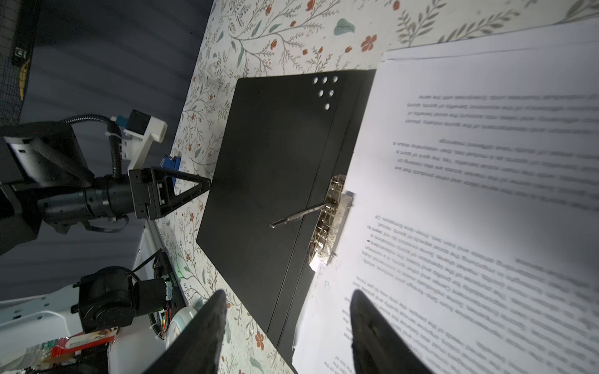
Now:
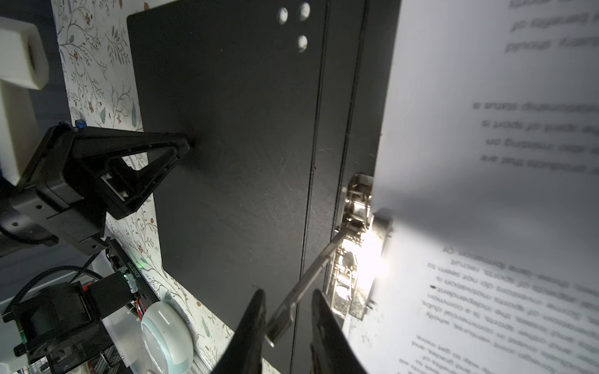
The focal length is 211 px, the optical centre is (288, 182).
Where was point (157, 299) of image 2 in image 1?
[187, 306]
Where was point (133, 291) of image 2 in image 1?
[167, 298]
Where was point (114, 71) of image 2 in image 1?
[218, 124]
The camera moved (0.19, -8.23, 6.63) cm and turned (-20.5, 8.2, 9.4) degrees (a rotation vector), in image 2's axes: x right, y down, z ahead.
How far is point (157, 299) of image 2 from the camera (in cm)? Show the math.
In image 1: (187, 306)
Lens distortion: small, but non-square pixels can throw off triangulation
Depth by eye ≈ 37.3 cm
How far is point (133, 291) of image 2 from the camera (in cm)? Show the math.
In image 1: (167, 298)
Lens distortion: small, but non-square pixels can throw off triangulation
Depth by eye ≈ 39.3 cm
